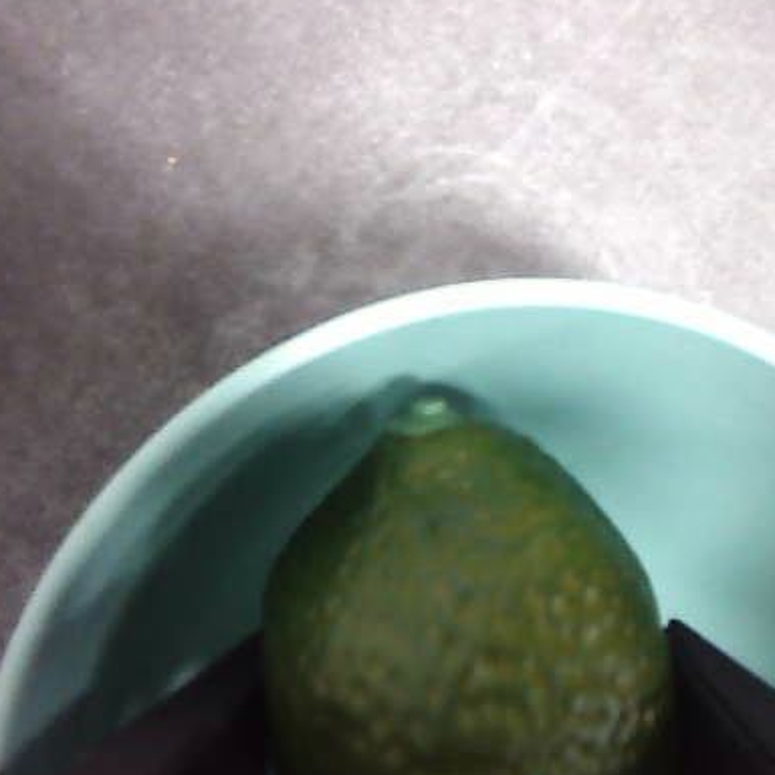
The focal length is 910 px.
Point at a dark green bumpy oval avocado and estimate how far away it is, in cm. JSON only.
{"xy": [469, 687], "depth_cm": 9.4}
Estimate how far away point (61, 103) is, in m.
0.150
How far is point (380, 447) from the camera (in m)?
0.116
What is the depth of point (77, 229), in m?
0.150
